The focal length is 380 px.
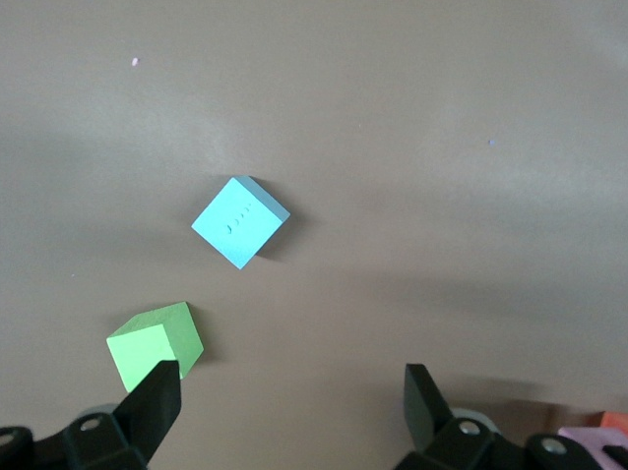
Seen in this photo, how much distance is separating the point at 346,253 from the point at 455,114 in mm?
176

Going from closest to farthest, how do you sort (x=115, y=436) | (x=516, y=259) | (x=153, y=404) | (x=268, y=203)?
(x=115, y=436), (x=153, y=404), (x=268, y=203), (x=516, y=259)

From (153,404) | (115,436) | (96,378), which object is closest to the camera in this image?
(115,436)

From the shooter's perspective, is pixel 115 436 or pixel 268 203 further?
pixel 268 203

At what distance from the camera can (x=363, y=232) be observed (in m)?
0.398

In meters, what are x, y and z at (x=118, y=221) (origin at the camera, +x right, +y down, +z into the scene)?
(-0.209, -0.014, 0.407)

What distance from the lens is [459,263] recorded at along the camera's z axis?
399mm

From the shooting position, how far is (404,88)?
0.373 m

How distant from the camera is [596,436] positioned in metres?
0.384

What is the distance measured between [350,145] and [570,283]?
0.274m

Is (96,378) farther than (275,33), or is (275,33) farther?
(96,378)

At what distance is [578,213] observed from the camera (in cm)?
38.5

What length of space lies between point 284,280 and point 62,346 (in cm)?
27.0

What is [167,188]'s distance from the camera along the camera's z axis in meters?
0.399

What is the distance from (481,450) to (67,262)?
450mm

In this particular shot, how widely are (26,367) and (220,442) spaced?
243mm

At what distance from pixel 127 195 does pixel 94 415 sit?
0.337 meters

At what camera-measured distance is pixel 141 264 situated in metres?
0.414

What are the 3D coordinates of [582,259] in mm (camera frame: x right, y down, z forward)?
(281, 25, 393)

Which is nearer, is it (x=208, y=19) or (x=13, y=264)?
(x=208, y=19)

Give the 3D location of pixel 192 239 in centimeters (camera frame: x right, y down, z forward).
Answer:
(-12.9, 0.5, 40.7)

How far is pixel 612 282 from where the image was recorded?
0.396 meters

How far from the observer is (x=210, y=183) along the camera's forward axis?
0.397m
